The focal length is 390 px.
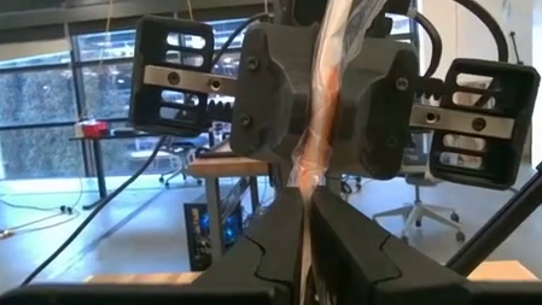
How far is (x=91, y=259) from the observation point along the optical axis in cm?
289.3

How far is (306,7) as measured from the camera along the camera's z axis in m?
0.203

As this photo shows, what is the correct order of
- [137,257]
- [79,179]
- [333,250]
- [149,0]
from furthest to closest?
[79,179]
[149,0]
[137,257]
[333,250]

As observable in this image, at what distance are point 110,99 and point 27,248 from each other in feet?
6.564

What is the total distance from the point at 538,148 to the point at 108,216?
14.780 feet

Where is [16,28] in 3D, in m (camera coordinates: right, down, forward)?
(-3.034, -1.482, 4.552)

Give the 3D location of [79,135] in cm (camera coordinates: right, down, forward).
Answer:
(-198.3, -17.8, 402.4)

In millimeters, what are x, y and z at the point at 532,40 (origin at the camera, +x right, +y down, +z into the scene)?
(2808, -1204, 4090)

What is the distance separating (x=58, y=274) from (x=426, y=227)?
2684mm

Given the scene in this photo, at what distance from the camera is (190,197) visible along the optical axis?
167.58 inches

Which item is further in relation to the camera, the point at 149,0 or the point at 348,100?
the point at 149,0

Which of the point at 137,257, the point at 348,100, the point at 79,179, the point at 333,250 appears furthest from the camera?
the point at 79,179

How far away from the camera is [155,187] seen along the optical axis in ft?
15.656

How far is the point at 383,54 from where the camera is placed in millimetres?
158

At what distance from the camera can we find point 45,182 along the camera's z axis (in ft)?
15.522

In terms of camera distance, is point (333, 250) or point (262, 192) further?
point (262, 192)

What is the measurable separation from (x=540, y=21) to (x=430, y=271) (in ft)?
16.304

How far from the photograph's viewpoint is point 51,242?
3268 mm

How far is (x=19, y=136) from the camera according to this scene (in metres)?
4.783

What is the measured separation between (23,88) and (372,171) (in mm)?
5497

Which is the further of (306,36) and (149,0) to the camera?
(149,0)

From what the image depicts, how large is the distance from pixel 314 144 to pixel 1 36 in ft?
18.667

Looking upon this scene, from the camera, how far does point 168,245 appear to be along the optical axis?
3.052m
